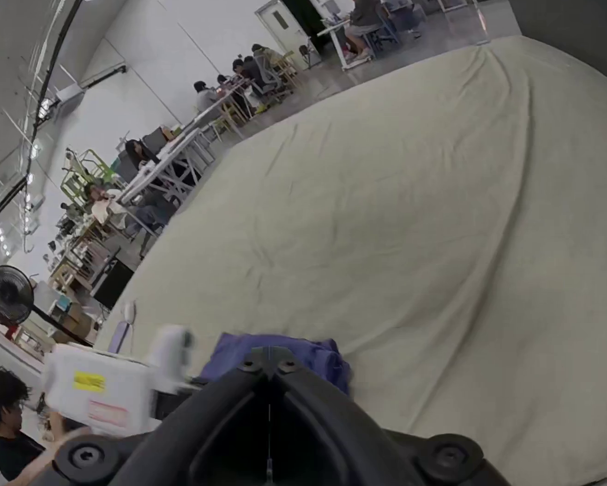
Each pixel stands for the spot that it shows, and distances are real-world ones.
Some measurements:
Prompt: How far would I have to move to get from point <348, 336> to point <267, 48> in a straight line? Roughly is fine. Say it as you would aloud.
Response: six hundred fourteen centimetres

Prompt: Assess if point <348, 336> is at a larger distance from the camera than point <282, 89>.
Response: no

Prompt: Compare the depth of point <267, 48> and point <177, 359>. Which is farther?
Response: point <267, 48>

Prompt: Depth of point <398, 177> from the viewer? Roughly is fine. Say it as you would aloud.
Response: fifty-five centimetres

